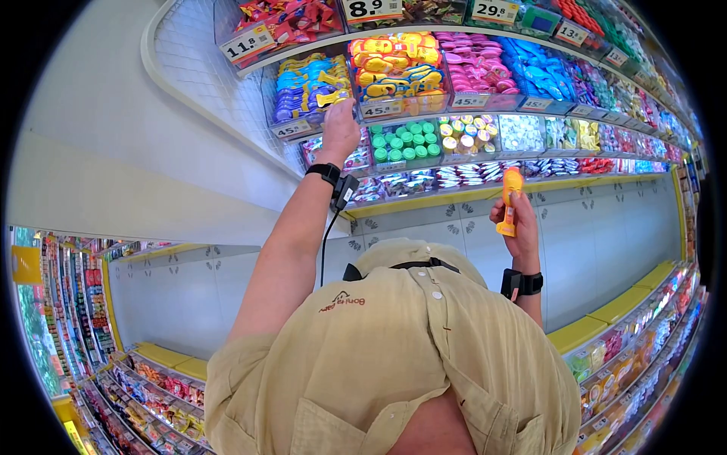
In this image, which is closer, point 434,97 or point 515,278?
point 515,278

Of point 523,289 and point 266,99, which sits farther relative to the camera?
point 266,99

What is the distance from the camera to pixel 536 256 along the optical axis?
31.5 cm

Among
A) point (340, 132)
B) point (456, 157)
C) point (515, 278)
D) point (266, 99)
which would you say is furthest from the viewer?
point (456, 157)

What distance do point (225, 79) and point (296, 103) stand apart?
0.216 meters

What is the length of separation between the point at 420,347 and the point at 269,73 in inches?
26.48

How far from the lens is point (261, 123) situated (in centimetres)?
45.7

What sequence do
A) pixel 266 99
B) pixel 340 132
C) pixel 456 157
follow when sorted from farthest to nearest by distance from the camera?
pixel 456 157, pixel 266 99, pixel 340 132

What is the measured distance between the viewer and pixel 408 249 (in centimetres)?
40.4

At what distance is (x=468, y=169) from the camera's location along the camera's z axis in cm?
88.0

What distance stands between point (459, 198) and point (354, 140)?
1122 mm

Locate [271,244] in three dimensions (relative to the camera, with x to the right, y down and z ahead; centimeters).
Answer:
(-12.2, 1.4, 30.2)

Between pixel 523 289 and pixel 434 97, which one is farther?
pixel 434 97

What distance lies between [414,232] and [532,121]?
3.203 feet

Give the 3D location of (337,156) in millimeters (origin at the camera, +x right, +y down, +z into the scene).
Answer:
(-42, -140, 405)

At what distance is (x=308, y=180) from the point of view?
37.4cm

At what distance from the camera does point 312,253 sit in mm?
340

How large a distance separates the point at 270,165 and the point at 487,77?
564mm

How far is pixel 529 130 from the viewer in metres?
0.624

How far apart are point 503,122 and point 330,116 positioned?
62.4 centimetres

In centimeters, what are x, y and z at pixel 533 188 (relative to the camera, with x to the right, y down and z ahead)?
(120.4, -31.6, 127.8)

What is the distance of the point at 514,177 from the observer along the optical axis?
0.340m

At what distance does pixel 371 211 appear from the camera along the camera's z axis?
1391mm
